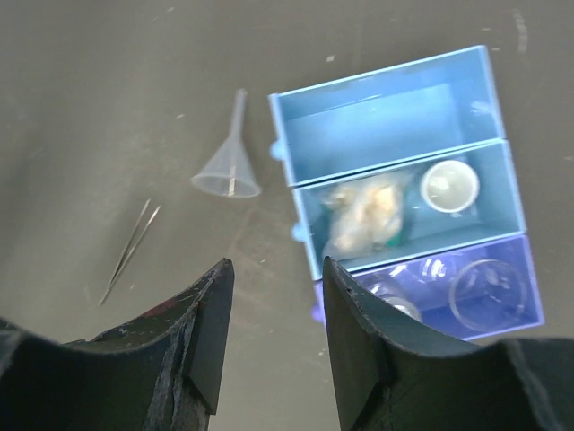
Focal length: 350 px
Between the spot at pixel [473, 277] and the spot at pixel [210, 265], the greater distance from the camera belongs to the spot at pixel [210, 265].
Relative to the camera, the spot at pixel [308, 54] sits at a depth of three hundred forty-five millimetres.
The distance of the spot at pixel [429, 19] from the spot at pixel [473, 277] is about two hundred forty-six millimetres.
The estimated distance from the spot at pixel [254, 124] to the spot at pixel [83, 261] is two hundred thirty-three millimetres.
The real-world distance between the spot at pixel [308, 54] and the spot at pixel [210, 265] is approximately two hundred thirty-four millimetres.
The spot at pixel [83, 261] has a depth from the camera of three hundred seventy-two millimetres.
